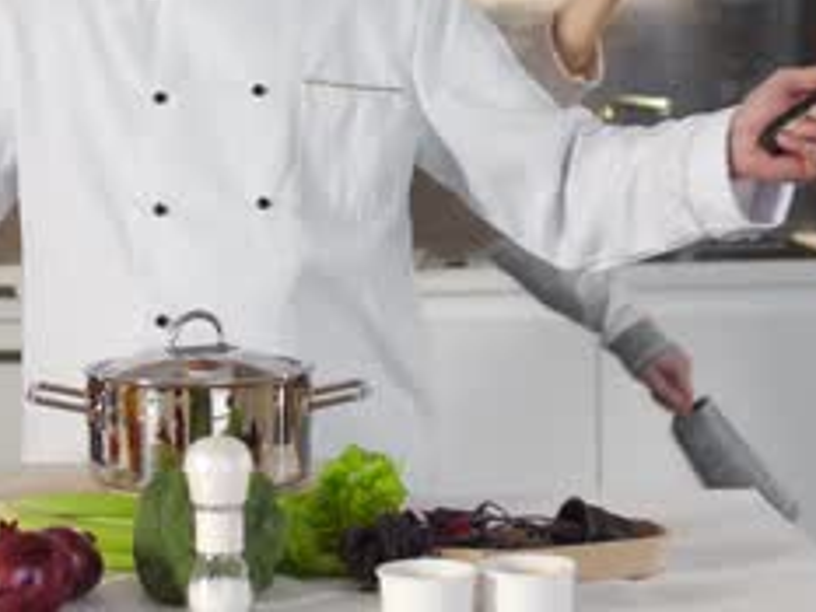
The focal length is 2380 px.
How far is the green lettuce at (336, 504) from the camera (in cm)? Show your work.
Opposite edges: (385, 453), (284, 573)
Actual size ≈ 13.7 cm
Apparent size = √((385 − 284)² + (573 − 453)²) = 157 px
Distance from the camera = focal length × actual size ÷ apparent size = 2380 × 13.7 ÷ 157 = 207.7 cm
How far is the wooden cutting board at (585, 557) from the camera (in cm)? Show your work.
Opposite edges: (441, 554), (664, 530)
Actual size ≈ 19.4 cm
Apparent size = √((664 − 441)² + (554 − 530)²) = 224 px
Distance from the camera = focal length × actual size ÷ apparent size = 2380 × 19.4 ÷ 224 = 206.1 cm
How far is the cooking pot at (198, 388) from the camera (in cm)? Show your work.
Opposite edges: (25, 395), (371, 390)
Actual size ≈ 30.3 cm
Apparent size = √((371 − 25)² + (395 − 390)²) = 346 px
Distance from the camera = focal length × actual size ÷ apparent size = 2380 × 30.3 ÷ 346 = 208.4 cm
